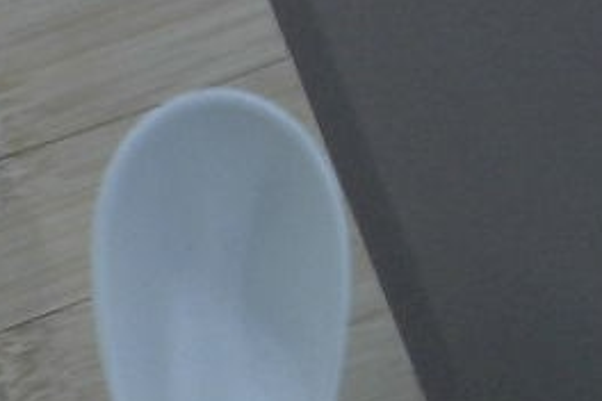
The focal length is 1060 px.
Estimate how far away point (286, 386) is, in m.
0.161
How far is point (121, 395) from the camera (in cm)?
16.0
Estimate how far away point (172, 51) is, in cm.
21.0
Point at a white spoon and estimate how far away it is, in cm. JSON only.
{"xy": [217, 215], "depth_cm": 17.3}
